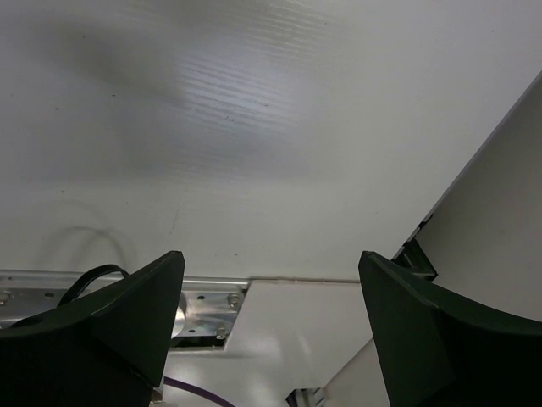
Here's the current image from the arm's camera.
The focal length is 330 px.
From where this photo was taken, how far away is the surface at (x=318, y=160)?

9.2 in

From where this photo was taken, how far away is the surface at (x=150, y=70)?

6.8 in

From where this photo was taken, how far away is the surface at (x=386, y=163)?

9.8 in

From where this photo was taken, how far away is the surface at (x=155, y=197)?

9.0 in

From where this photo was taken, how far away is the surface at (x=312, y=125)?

8.4 in

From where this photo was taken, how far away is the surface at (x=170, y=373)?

16.0 in

